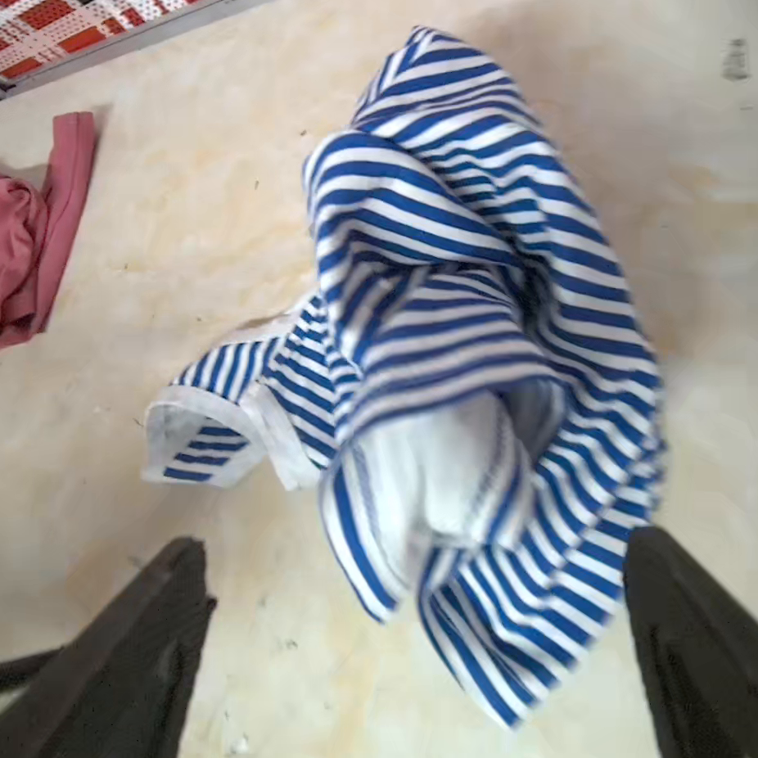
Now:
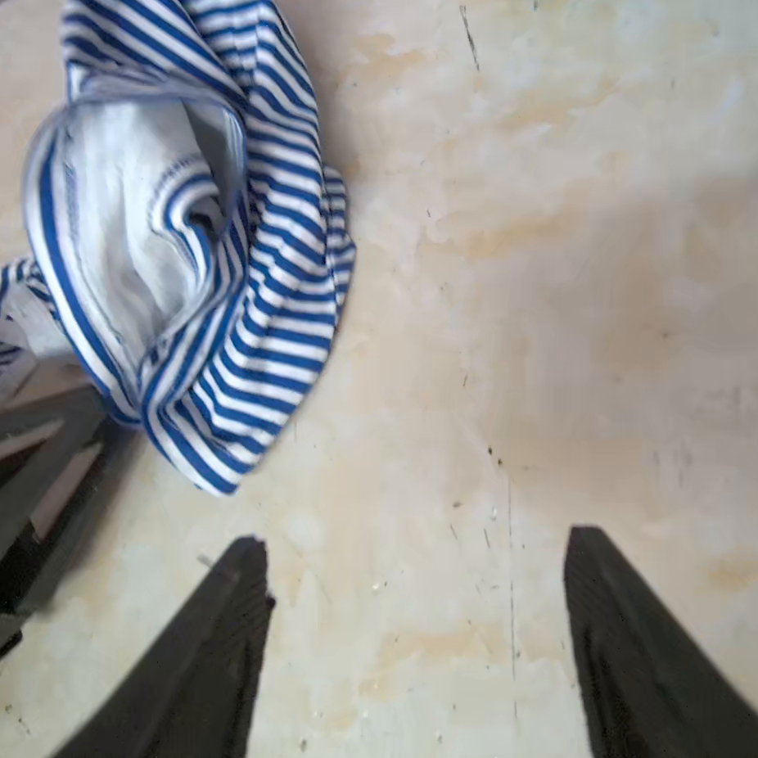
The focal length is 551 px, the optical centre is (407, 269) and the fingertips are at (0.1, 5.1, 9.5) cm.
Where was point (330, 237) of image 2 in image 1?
[644, 440]
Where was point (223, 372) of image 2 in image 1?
[515, 582]
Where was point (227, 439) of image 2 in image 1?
[516, 661]
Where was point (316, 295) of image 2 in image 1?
[627, 506]
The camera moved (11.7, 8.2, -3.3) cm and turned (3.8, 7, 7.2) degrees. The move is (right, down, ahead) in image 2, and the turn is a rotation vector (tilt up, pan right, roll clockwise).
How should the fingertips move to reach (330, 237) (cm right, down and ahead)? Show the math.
Same point in image 1: (644, 440)
Lens distortion: small
With the camera's turn undone = (644, 440) rotated by (-3.8, -7, -7.2) degrees = (593, 446)
Shift in x = 593 - 330 = 263 px
Pixels from centre = 593 - 407 = 186 px
Depth = (focal length * move right - pixels from centre * move ahead) / shift = (551 * 11.7 - 186 * (-3.3)) / 263 = (6446.7 - (-613.8)) / 263 = 7060.5 / 263 = 26.8 cm
Right of the camera: about -3.8 cm
Down from the camera: about -1.4 cm
From the fingertips = (right, down, depth) - fingertips = (-3.8, -1.4, 26.8) - (0.1, 5.1, 9.5) = (-3.9, -6.5, 17.3) cm
Between the fingers? no
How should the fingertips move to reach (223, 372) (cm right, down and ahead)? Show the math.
Same point in image 1: (515, 582)
Lens distortion: small
With the camera's turn undone = (515, 582) rotated by (-3.8, -7, -7.2) degrees = (491, 613)
Shift in x = 491 - 223 = 268 px
Pixels from centre = 491 - 407 = 84 px
Depth = (focal length * move right - pixels from centre * move ahead) / shift = (551 * 11.7 - 84 * (-3.3)) / 268 = (6446.7 - (-277.2)) / 268 = 6723.9 / 268 = 25.1 cm
Right of the camera: about -8.4 cm
Down from the camera: about 4.4 cm
From the fingertips = (right, down, depth) - fingertips = (-8.4, 4.4, 25.1) - (0.1, 5.1, 9.5) = (-8.5, -0.7, 15.6) cm
Between the fingers? no
